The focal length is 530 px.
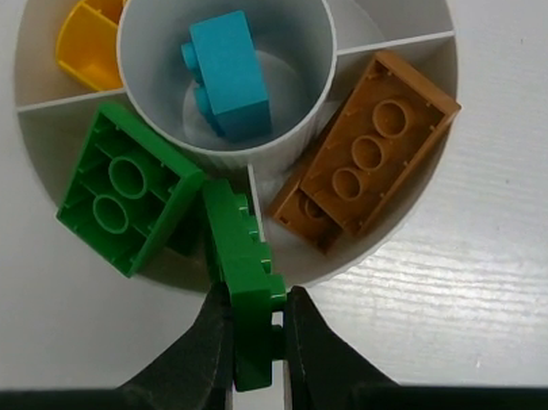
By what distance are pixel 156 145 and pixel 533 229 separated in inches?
7.98

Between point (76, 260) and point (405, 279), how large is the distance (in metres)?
0.164

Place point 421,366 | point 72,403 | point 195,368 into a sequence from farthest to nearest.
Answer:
point 421,366
point 195,368
point 72,403

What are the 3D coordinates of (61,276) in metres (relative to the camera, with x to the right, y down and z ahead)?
(-0.106, 0.036, 0.263)

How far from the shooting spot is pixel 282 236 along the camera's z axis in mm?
226

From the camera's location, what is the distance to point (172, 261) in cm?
18.0

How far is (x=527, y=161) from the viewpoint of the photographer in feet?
0.871

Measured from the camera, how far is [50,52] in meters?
0.187

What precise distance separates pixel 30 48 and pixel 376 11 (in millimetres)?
126

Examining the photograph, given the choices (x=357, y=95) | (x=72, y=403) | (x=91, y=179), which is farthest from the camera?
(x=357, y=95)

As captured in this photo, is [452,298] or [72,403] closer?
[72,403]

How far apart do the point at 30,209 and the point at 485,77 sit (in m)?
0.237

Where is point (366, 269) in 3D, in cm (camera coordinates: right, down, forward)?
(4.5, 3.2, 26.3)

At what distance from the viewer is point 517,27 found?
0.269 metres

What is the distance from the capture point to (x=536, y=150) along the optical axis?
0.266 m

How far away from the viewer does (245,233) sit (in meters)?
0.145

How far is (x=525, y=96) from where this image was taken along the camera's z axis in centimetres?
26.7

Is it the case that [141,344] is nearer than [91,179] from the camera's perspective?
No

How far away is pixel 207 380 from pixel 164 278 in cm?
9.4

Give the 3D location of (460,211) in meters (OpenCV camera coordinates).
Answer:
(0.092, 0.003, 0.264)

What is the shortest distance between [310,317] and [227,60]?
95mm

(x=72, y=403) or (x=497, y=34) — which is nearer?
(x=72, y=403)

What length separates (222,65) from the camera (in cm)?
17.4
